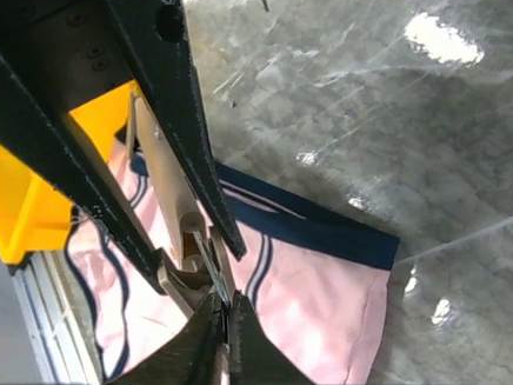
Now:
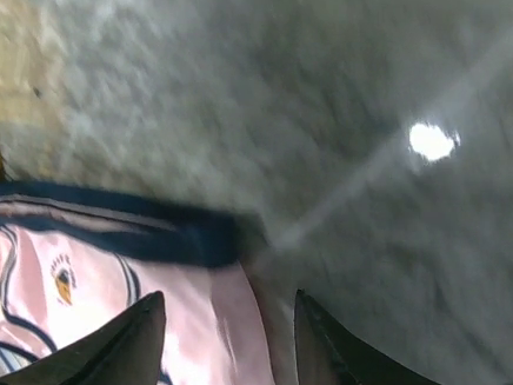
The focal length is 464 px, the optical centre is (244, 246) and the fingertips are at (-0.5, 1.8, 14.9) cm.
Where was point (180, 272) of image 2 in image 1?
[334, 262]
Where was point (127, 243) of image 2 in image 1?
[279, 227]
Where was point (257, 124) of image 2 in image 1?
[434, 174]
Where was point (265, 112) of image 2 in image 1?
[444, 169]
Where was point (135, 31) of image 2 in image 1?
[358, 91]
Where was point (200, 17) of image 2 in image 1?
[419, 100]
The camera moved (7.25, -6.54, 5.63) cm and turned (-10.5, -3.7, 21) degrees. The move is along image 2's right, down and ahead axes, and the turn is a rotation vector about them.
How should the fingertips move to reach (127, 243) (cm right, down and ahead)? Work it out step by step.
Match in image 1: (279, 227)
Lens distortion: small
Without the rotation = (279, 227) rotated by (10.5, 3.7, -21) degrees = (285, 124)
Shift in x = 285 - 127 = 158 px
Pixels from centre = 285 - 244 = 41 px
Depth = (focal length · move right - pixels from centre · move ahead) / shift = (464 · 7.25 - 41 · 5.63) / 158 = (3364 - 230.83) / 158 = 3133.17 / 158 = 19.8 cm
Right of the camera = (x - centre x) · depth / focal length = (127 - 244) · 19.8 / 464 = -5.0 cm
Down from the camera = (y - centre y) · depth / focal length = (243 - 246) · 19.8 / 464 = -0.1 cm
From the fingertips = (right, down, depth) - fingertips = (-5.0, -0.1, 19.8) - (-0.5, 1.8, 14.9) = (-4.5, -1.9, 4.9) cm
Is that point where the fingertips would close? no
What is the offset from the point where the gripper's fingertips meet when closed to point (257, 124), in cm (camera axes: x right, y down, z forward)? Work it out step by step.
Match in image 1: (434, 174)
Lens distortion: small
Without the rotation = (434, 174) rotated by (10.5, 3.7, -21) degrees = (424, 5)
Shift in x = 424 - 257 = 167 px
Pixels from centre = 424 - 244 = 180 px
Depth = (focal length · move right - pixels from centre · move ahead) / shift = (464 · 7.25 - 180 · 5.63) / 167 = (3364 - 1013.4) / 167 = 2350.6 / 167 = 14.1 cm
Right of the camera = (x - centre x) · depth / focal length = (257 - 244) · 14.1 / 464 = 0.4 cm
Down from the camera = (y - centre y) · depth / focal length = (124 - 246) · 14.1 / 464 = -3.7 cm
From the fingertips = (right, down, depth) - fingertips = (0.4, -3.7, 14.1) - (-0.5, 1.8, 14.9) = (0.9, -5.5, -0.8) cm
Is that point where the fingertips would close? no
